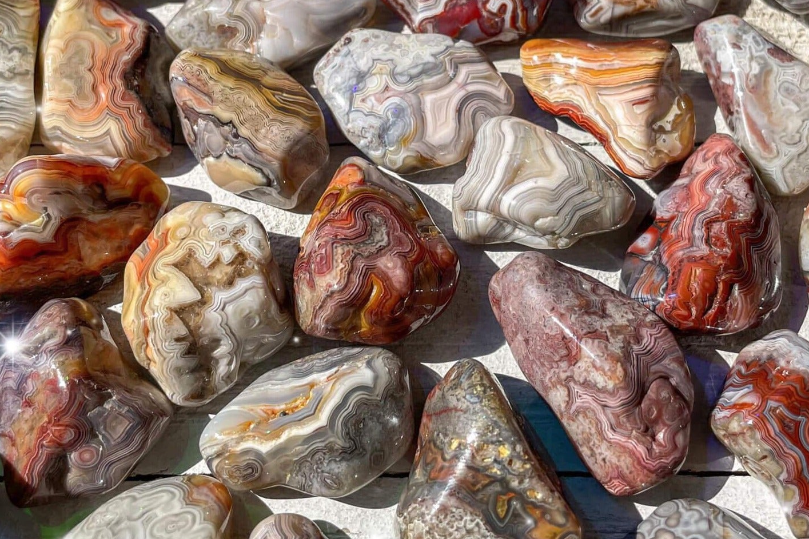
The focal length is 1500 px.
### How much length does the crazy lace agate stone at (604, 371) have?
Roughly 3.3 cm

### will need to grip the polished agate pebble at (204, 302), how wide is it
Roughly 2.1 cm

### How much distance lies between the polished agate pebble at (204, 302) and the crazy lace agate stone at (604, 371), point to point?
Roughly 5.0 cm

